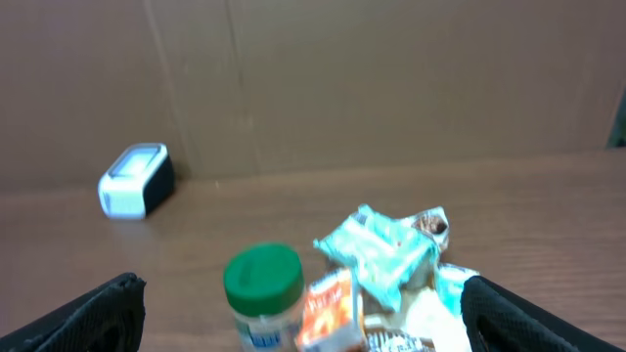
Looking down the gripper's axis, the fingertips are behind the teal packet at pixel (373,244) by 7.0 inches.
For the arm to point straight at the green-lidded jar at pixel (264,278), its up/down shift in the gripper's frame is 4.2 inches down.
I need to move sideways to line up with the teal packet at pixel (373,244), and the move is 2.3 inches to the right.
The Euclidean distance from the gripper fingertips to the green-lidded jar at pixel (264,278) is 6.6 inches.
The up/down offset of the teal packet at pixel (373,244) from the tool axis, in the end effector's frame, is 4.6 inches down.
